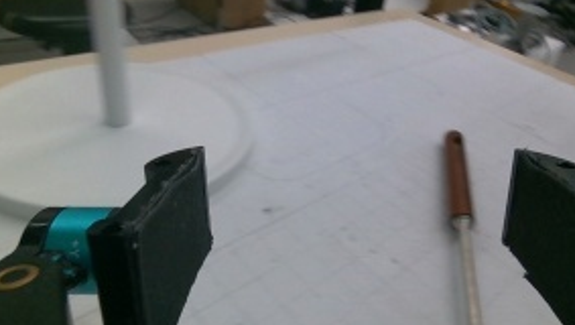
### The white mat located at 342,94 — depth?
45.5 cm

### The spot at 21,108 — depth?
34.8 cm

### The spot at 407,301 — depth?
25.0 cm

